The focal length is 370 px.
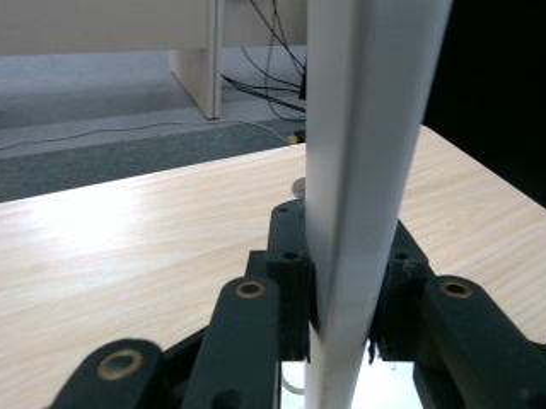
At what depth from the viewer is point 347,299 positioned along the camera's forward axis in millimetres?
71

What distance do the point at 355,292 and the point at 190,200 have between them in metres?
0.31

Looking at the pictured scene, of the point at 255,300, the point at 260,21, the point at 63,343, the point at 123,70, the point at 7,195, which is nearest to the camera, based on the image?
the point at 255,300

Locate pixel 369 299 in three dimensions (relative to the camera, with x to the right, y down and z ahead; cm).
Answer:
(1.9, 1.9, 7.1)

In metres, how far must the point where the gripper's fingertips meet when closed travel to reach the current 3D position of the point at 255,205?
0.26

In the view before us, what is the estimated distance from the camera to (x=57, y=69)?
1934mm

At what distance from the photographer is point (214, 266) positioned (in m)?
0.31

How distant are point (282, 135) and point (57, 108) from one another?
977 millimetres

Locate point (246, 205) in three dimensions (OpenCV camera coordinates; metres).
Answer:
(-0.025, 0.001, 0.367)

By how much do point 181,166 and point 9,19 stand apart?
2.185ft

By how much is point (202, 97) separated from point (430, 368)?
1.78m

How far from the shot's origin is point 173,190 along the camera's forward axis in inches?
14.59

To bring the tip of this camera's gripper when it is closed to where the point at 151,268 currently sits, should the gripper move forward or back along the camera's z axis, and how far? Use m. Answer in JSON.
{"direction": "forward", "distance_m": 0.186}

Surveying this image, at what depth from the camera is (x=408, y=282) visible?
0.08 meters

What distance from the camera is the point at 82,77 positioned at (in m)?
1.90

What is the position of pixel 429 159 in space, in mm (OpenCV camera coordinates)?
(206, -59, 473)

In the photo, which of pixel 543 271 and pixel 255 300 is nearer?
pixel 255 300

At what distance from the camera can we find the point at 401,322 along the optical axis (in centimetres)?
7.9

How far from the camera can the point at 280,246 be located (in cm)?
8.4

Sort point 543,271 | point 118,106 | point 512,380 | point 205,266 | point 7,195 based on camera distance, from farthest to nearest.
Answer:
point 118,106
point 7,195
point 543,271
point 205,266
point 512,380

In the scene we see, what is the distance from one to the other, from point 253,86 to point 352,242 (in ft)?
6.80

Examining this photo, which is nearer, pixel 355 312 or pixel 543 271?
pixel 355 312

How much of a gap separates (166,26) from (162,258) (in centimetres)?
132.2

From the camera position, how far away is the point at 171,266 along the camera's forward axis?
0.30 m

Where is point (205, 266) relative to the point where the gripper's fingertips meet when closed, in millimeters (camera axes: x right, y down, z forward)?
(-72, 43, 192)

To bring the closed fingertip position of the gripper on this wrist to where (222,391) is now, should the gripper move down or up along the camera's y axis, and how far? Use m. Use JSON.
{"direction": "down", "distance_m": 0.017}

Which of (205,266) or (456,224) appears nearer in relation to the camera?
(205,266)
